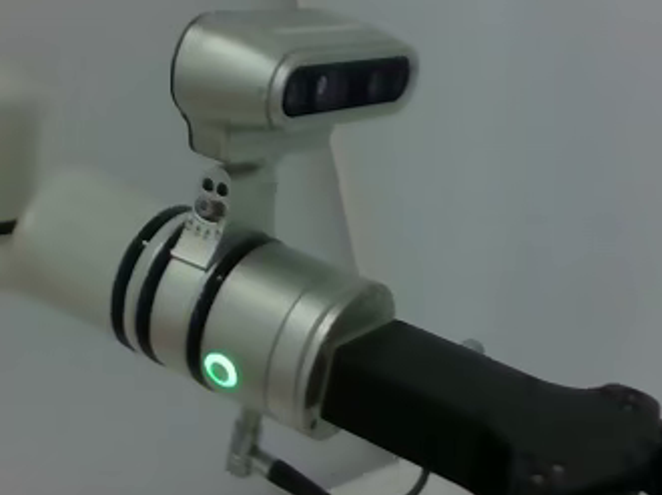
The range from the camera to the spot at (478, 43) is 77.8 cm.
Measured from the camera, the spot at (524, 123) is 76.6 cm away.
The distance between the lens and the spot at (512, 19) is 75.3 cm.
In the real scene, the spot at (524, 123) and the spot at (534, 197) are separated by 4.7 cm, point to point.
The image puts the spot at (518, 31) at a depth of 75.1 cm.
